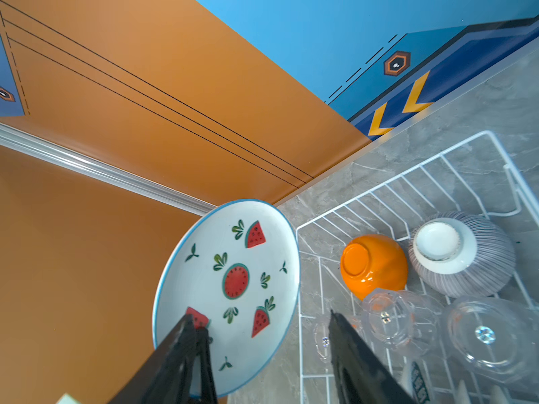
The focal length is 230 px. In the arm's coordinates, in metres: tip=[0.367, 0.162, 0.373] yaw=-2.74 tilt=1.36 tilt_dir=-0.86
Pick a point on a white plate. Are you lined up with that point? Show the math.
White plate: at (191, 282)
Spot straight below the gripper: (493, 367)
Offset right in the picture: about -0.138 m
Offset up in the picture: about 0.066 m
Picture right, in the arm's axes = (cos(yaw), sin(yaw)) = (cos(-2.74), sin(-2.74)) = (-0.920, -0.391)
Picture up, in the arm's axes = (-sin(yaw), cos(yaw)) = (0.391, -0.920)
Move = offset right * picture right + offset up * picture up = -0.138 * (-0.920, -0.391) + 0.066 * (0.391, -0.920) = (0.153, -0.007) m
Goal = tip + move = (0.367, 0.162) + (0.153, -0.007) = (0.520, 0.155) m
Length of the move = sqrt(0.153^2 + (-0.007)^2) = 0.153 m
Lined up (within 0.02 m)? 0.153 >= 0.02, so no
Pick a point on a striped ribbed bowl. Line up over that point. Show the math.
Striped ribbed bowl: at (483, 276)
Spot straight below the gripper: (493, 367)
Offset right in the picture: about 0.021 m (as if seen from straight overhead; perspective puts the point's pixel left of the landing spot)
Offset up in the picture: about 0.081 m
Picture right, in the arm's axes = (cos(yaw), sin(yaw)) = (cos(-2.74), sin(-2.74)) = (-0.920, -0.391)
Picture up, in the arm's axes = (-sin(yaw), cos(yaw)) = (0.391, -0.920)
Move = offset right * picture right + offset up * picture up = 0.021 * (-0.920, -0.391) + 0.081 * (0.391, -0.920) = (0.012, -0.083) m
Goal = tip + move = (0.367, 0.162) + (0.012, -0.083) = (0.379, 0.079) m
Length of the move = sqrt(0.012^2 + (-0.083)^2) = 0.084 m
Already lined up (within 0.02 m)? 0.084 >= 0.02, so no
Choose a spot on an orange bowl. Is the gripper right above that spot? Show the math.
Orange bowl: at (373, 258)
Spot straight below the gripper: (493, 367)
Offset right in the picture: about -0.087 m
Offset up in the picture: about 0.145 m
Picture right, in the arm's axes = (cos(yaw), sin(yaw)) = (cos(-2.74), sin(-2.74)) = (-0.920, -0.391)
Picture up, in the arm's axes = (-sin(yaw), cos(yaw)) = (0.391, -0.920)
Move = offset right * picture right + offset up * picture up = -0.087 * (-0.920, -0.391) + 0.145 * (0.391, -0.920) = (0.137, -0.099) m
Goal = tip + move = (0.367, 0.162) + (0.137, -0.099) = (0.504, 0.063) m
Length of the move = sqrt(0.137^2 + (-0.099)^2) = 0.169 m
Lined up (within 0.02 m)? 0.169 >= 0.02, so no
